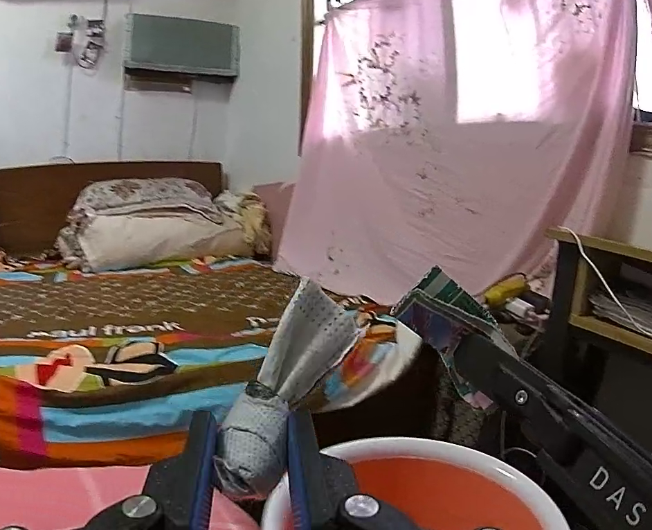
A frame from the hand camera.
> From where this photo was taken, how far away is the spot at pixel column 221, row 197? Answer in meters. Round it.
2.4
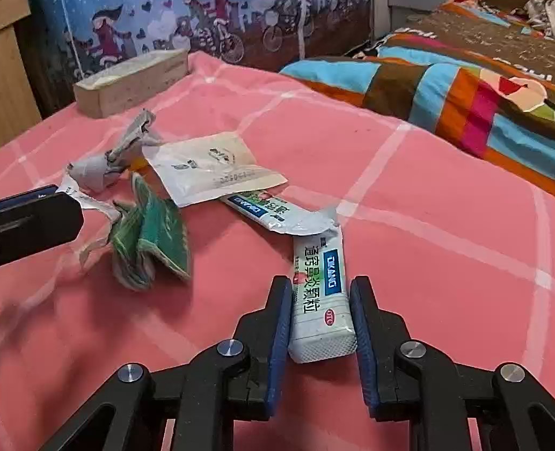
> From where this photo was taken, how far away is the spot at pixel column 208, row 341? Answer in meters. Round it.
0.1
